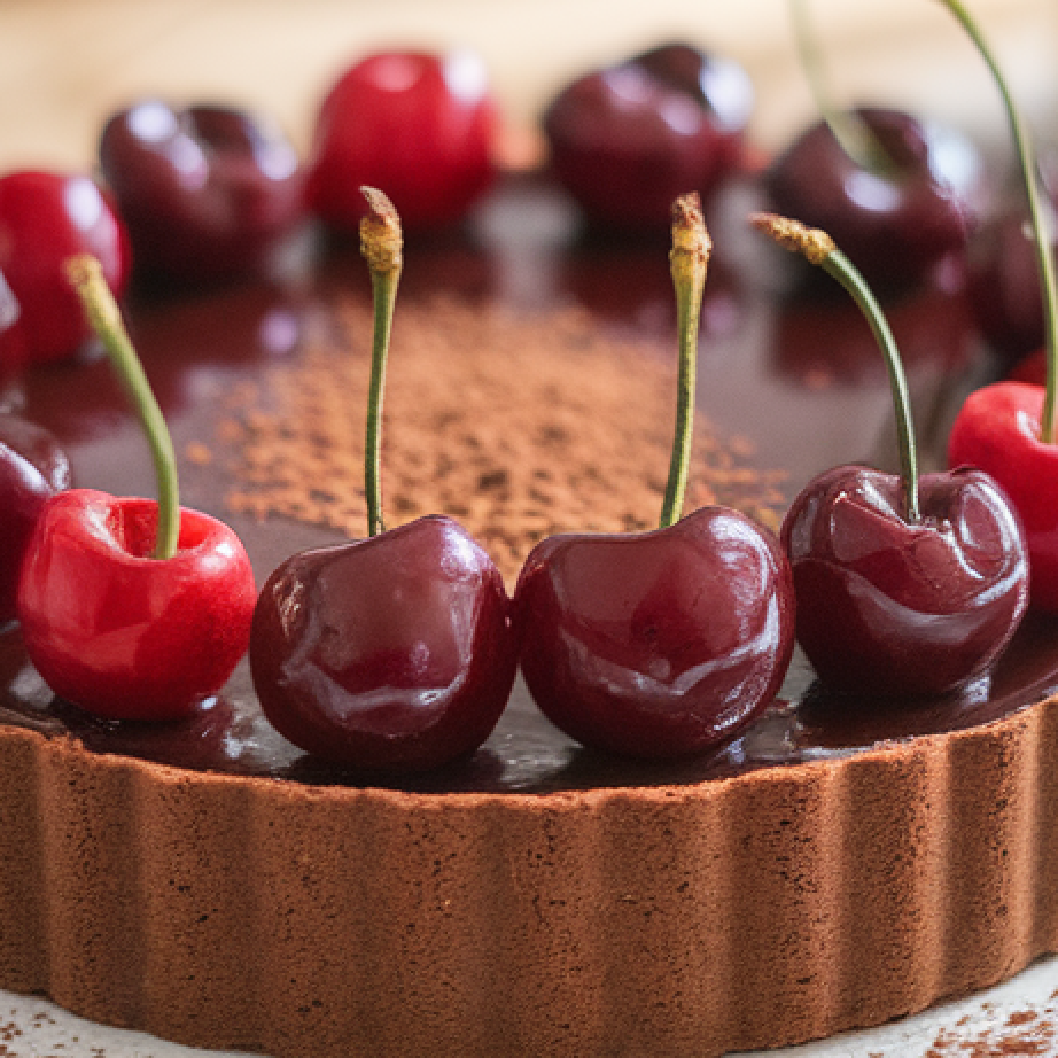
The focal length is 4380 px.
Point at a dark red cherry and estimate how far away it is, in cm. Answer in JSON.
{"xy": [655, 632], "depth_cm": 44.0}
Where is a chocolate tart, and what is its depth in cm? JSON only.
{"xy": [529, 818], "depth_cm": 44.4}
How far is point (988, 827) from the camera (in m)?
0.457
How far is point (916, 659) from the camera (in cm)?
45.7
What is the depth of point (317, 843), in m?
0.445
